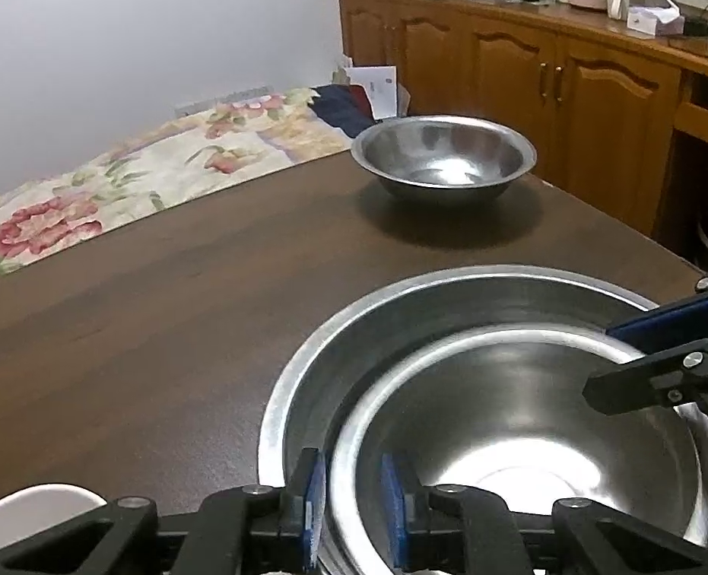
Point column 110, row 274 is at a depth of 14.2 inches.
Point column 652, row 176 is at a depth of 48.2 inches.
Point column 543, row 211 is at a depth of 15.4 inches.
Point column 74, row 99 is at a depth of 71.8 inches.
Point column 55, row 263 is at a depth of 15.0 inches.
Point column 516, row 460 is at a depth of 8.0 inches.
